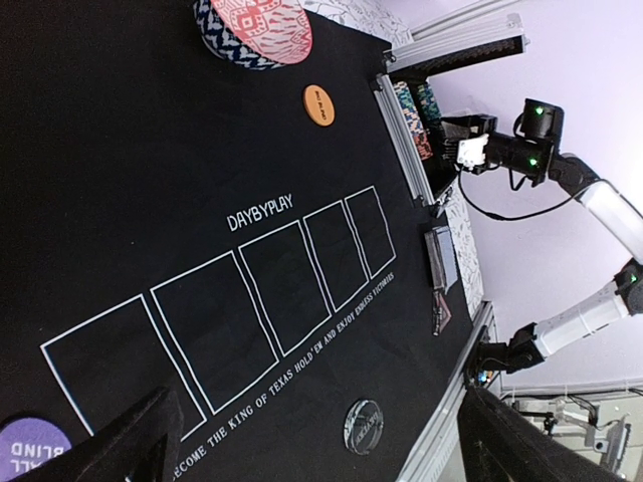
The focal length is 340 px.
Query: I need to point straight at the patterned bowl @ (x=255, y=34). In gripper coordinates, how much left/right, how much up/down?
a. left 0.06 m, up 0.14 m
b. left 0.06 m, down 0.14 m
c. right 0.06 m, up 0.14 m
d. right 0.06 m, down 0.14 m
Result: a. left 0.06 m, up 0.14 m
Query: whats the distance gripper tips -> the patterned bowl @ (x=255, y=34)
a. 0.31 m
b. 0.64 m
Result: a. 0.31 m
